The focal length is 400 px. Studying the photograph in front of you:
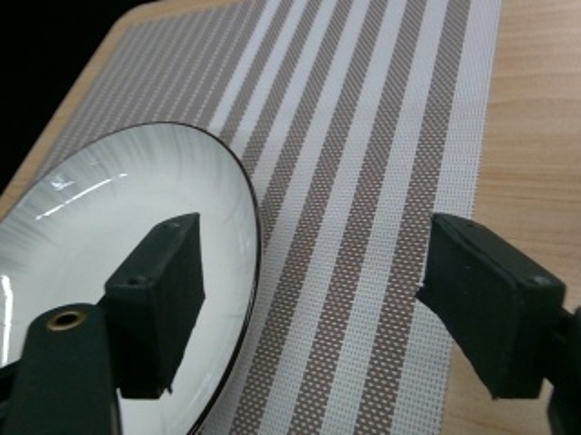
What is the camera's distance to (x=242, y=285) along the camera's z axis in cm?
17.1

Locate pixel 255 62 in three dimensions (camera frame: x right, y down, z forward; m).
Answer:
(-0.022, -0.099, 0.250)

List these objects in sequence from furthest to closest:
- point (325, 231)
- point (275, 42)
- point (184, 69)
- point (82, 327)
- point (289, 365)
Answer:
point (184, 69)
point (275, 42)
point (325, 231)
point (289, 365)
point (82, 327)

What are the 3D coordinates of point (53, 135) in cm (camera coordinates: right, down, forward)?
(-18.8, -6.6, 30.7)

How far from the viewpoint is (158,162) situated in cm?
21.1

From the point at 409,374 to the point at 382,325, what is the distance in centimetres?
1.9

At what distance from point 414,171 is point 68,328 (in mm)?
145

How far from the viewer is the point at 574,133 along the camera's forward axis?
0.152 m

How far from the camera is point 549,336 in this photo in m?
0.068

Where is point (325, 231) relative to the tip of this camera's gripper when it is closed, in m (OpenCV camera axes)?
(0.009, -0.001, 0.060)

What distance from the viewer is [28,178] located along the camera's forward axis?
0.292m

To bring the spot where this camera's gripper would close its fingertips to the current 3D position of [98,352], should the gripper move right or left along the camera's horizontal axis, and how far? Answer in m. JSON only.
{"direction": "left", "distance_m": 0.035}

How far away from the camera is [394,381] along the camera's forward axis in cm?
13.5

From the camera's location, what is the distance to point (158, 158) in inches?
8.26

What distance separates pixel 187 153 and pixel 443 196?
0.400ft

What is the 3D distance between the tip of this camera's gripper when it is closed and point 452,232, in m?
0.038

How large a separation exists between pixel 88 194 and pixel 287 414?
16.6 centimetres

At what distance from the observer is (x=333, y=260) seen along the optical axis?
0.165 meters

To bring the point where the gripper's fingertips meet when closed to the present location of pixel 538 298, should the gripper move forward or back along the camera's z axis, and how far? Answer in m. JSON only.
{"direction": "back", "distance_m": 0.046}

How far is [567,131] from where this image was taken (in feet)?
0.504

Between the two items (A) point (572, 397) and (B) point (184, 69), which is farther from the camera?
(B) point (184, 69)

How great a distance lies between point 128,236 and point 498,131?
0.608 feet

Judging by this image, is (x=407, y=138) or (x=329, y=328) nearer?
(x=329, y=328)

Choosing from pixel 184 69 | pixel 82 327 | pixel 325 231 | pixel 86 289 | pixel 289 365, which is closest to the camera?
pixel 82 327

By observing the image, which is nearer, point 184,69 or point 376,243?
point 376,243

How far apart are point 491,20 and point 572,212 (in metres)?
0.109

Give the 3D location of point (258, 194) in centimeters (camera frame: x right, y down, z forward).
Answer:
(-1.6, -1.1, 19.7)
